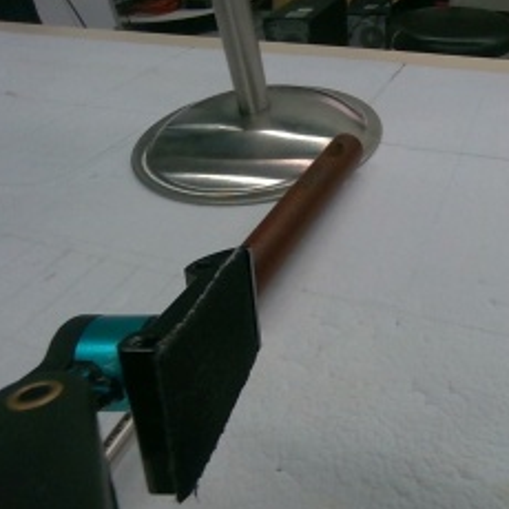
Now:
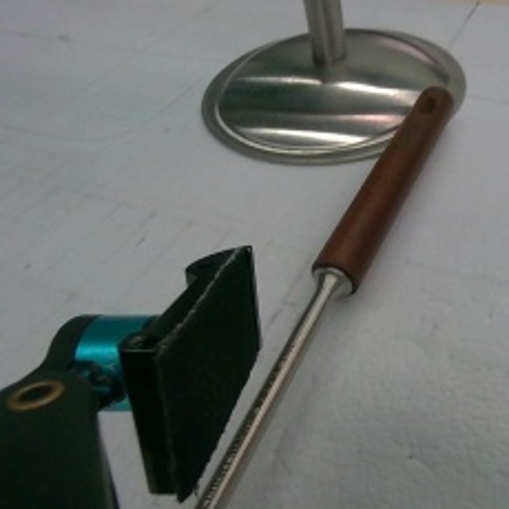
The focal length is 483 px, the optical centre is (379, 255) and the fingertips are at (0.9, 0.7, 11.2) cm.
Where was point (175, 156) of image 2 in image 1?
[99, 199]
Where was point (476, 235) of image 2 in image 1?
[372, 265]
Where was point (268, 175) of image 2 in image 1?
[185, 215]
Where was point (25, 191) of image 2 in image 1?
out of view
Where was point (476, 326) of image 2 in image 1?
[359, 347]
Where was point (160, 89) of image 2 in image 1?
[95, 139]
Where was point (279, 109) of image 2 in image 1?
[202, 155]
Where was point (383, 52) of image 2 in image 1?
[306, 103]
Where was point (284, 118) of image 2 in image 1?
[205, 163]
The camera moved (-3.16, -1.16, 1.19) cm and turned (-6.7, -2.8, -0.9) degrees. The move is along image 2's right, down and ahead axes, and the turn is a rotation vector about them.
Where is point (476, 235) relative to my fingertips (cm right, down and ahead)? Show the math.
In image 1: (372, 265)
Lens distortion: small
Without the rotation = (372, 265) rotated by (6.7, 2.8, 0.9) degrees = (396, 208)
Shift in x = 396 − 476 = -80 px
Pixels from centre = 396 − 379 = 17 px
Depth = (focal length × move right − pixels from centre × move ahead) / shift = (483 × (-3.16) − 17 × 1.19) / (-80) = (-1526.28 − 20.23) / (-80) = -1546.51 / (-80) = 19.3 cm
Right of the camera = (x − centre x) × depth / focal length = (476 − 379) × 19.3 / 483 = 3.9 cm
Down from the camera = (y − centre y) × depth / focal length = (235 − 255) × 19.3 / 483 = -0.8 cm
Offset = (right, down, depth) − fingertips = (3.9, -0.8, 19.3) − (0.9, 0.7, 11.2) = (3.0, -1.5, 8.1) cm
Would the fingertips close on that exact spot? no
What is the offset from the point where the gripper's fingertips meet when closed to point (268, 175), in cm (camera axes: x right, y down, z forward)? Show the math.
In image 1: (185, 215)
Lens distortion: small
Without the rotation = (185, 215) rotated by (6.7, 2.8, 0.9) degrees = (210, 156)
Shift in x = 210 − 268 = -58 px
Pixels from centre = 210 − 379 = -169 px
Depth = (focal length × move right − pixels from centre × move ahead) / shift = (483 × (-3.16) − (-169) × 1.19) / (-58) = (-1526.28 − (-201.11)) / (-58) = -1325.17 / (-58) = 22.8 cm
Right of the camera = (x − centre x) × depth / focal length = (268 − 379) × 22.8 / 483 = -5.2 cm
Down from the camera = (y − centre y) × depth / focal length = (175 − 255) × 22.8 / 483 = -3.8 cm
Offset = (right, down, depth) − fingertips = (-5.2, -3.8, 22.8) − (0.9, 0.7, 11.2) = (-6.1, -4.5, 11.6) cm
Would the fingertips close on that exact spot? no
